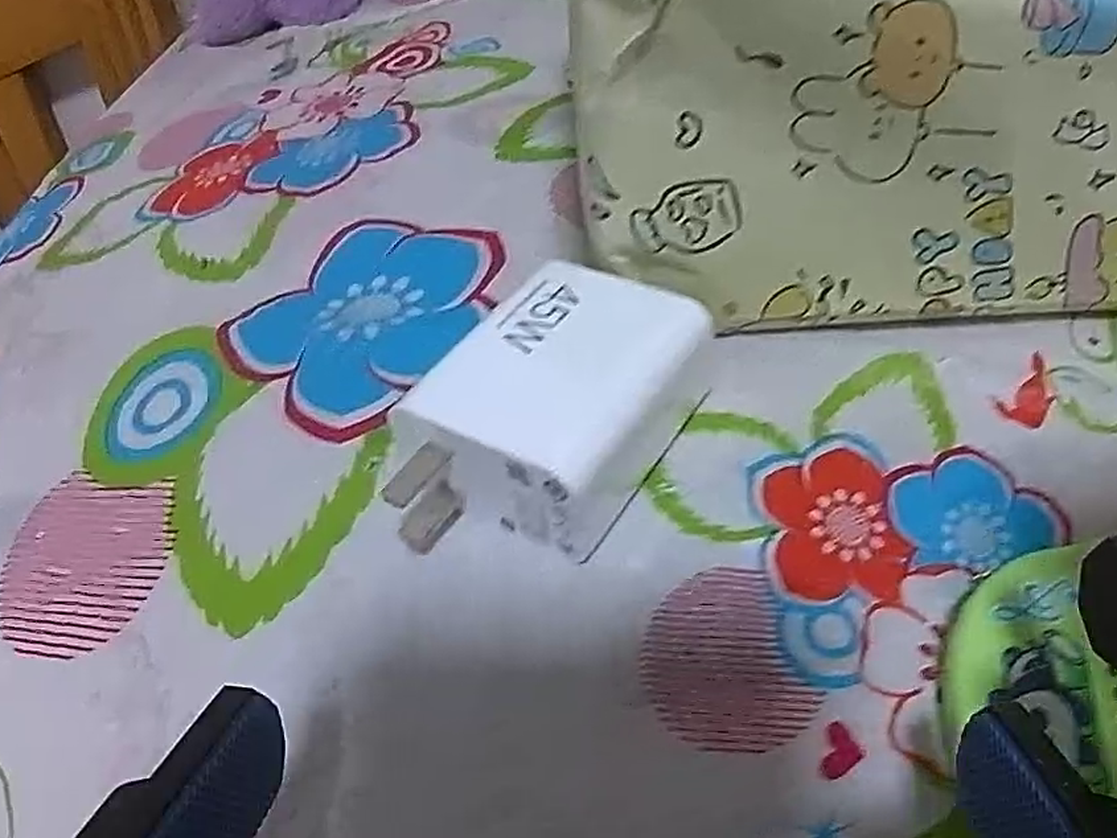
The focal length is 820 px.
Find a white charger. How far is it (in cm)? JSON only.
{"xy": [543, 419], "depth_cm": 15.4}
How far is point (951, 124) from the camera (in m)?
0.152
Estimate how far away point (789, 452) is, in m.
0.177
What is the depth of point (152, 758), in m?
0.136
